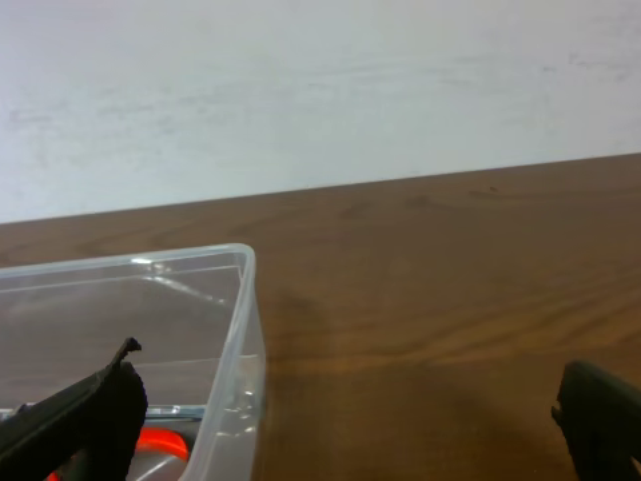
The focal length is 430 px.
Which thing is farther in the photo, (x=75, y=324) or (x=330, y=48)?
(x=330, y=48)

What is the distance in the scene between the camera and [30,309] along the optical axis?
0.330 meters

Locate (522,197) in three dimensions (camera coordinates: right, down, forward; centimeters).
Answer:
(24.9, -5.3, 51.7)

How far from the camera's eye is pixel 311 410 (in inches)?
11.73

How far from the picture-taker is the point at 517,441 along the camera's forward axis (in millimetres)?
255

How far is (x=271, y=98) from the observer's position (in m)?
0.553

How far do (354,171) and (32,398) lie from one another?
432 mm

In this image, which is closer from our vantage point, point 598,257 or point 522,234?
point 598,257

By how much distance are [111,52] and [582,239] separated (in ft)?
1.878

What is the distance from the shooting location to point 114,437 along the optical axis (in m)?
0.090

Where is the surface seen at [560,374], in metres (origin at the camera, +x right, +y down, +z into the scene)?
(0.167, 0.093, 0.290)

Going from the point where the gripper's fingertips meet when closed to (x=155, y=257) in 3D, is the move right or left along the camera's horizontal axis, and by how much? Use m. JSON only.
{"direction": "left", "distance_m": 0.120}

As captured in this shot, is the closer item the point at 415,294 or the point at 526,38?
the point at 415,294

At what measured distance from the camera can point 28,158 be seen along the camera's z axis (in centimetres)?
60.1

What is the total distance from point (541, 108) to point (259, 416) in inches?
20.16

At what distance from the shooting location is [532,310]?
1.143 feet

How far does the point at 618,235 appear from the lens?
0.420m

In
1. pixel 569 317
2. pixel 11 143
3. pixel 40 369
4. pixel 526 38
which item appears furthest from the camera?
pixel 11 143

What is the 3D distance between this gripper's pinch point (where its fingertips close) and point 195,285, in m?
0.240

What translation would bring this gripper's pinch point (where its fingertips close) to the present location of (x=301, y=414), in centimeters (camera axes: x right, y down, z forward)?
(-1.8, 8.5, 20.2)

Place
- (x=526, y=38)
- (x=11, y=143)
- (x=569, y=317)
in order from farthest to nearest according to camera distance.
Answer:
(x=11, y=143) > (x=526, y=38) > (x=569, y=317)

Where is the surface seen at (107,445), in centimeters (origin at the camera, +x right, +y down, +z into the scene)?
(-4.2, 4.1, 8.8)

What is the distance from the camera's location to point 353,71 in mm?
534

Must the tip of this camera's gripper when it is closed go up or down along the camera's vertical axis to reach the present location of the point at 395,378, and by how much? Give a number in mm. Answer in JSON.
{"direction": "down", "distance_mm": 65}

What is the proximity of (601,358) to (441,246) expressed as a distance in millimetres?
187

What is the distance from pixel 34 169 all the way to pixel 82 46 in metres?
0.190

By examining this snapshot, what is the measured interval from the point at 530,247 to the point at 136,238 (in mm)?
464
